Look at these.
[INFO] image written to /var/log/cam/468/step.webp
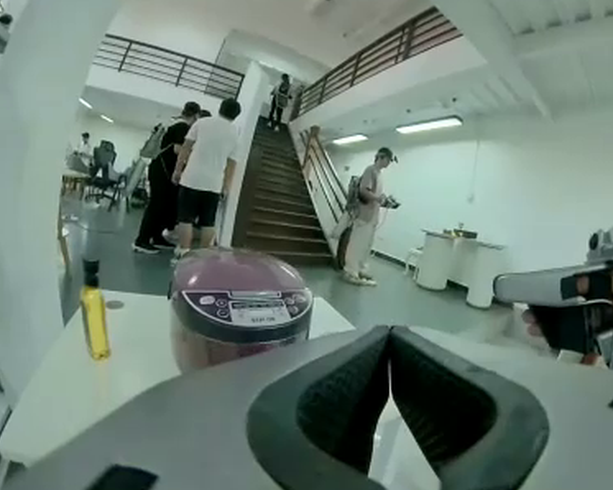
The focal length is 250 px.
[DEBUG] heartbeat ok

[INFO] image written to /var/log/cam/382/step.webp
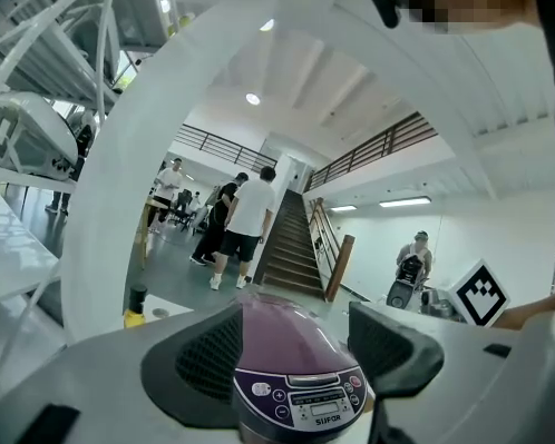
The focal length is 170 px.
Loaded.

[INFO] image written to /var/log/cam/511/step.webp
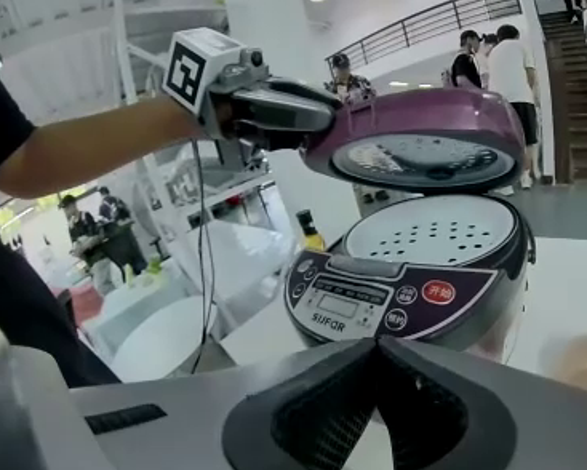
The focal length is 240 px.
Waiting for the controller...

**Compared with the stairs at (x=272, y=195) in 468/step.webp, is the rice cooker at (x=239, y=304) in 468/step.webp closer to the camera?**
yep

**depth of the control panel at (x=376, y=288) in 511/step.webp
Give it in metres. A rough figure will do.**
0.2

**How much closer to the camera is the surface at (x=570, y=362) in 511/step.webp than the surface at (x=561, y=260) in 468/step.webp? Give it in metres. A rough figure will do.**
1.6

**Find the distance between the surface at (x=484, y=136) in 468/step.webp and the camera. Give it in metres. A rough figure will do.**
2.6

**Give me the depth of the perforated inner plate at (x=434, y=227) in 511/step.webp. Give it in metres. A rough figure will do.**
0.3

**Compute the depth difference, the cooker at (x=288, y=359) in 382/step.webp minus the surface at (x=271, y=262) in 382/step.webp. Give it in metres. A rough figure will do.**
-2.9

